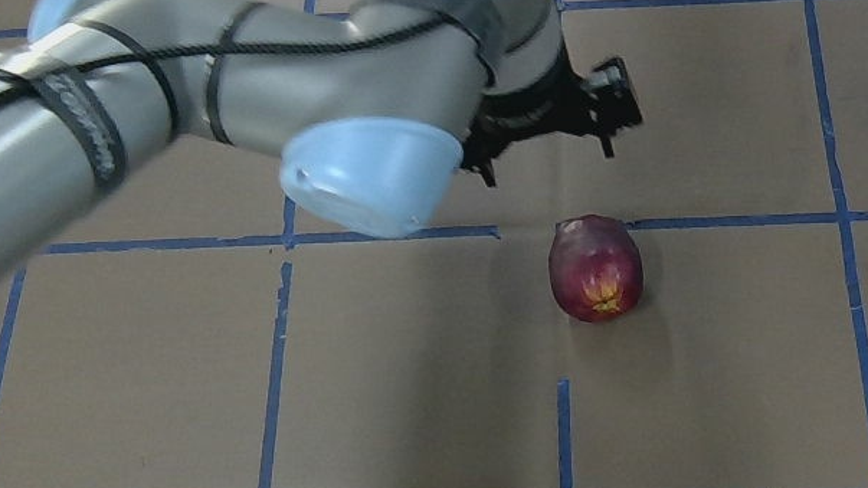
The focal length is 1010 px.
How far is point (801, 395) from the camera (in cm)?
81.1
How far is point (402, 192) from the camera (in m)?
0.459
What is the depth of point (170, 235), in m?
0.904
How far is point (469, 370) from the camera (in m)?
0.835
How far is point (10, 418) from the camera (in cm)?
83.6
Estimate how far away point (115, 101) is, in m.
0.439
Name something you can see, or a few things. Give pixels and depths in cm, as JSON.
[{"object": "dark purple apple", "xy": [596, 269], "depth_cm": 79.0}]
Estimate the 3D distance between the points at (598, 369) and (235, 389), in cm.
30.3
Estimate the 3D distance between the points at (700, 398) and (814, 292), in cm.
13.5
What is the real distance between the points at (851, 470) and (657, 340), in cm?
18.2
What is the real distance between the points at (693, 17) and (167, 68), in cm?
60.8
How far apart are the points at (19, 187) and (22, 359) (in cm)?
54.4
